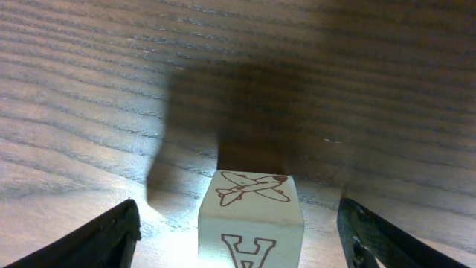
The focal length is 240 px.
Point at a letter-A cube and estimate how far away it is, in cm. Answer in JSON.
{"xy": [250, 214], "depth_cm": 6.9}
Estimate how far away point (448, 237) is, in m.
0.094
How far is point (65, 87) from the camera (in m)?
0.092
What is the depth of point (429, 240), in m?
0.095
